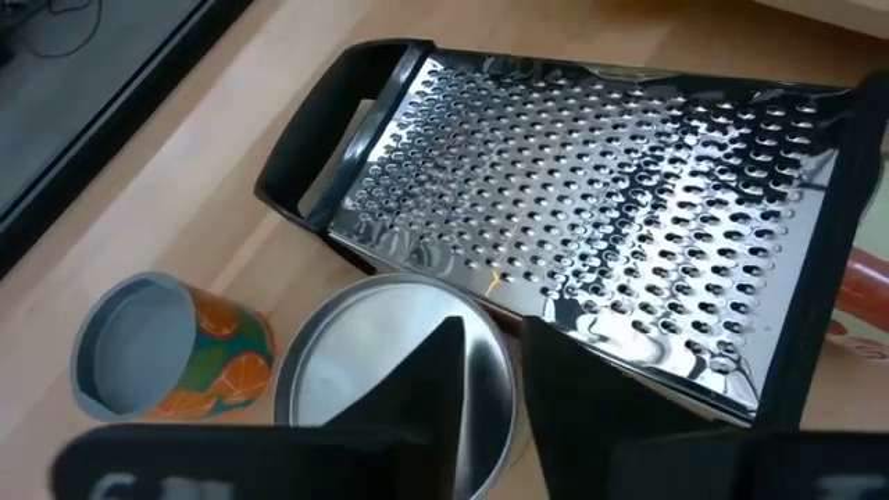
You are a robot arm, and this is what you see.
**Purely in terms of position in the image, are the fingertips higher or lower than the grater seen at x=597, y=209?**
lower

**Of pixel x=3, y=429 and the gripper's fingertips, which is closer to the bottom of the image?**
pixel x=3, y=429

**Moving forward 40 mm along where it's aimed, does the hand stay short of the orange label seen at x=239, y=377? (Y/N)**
Y

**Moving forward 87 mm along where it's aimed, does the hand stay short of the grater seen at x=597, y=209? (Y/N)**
N

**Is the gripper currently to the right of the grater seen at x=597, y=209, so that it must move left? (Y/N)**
N

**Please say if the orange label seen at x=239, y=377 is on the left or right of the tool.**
left

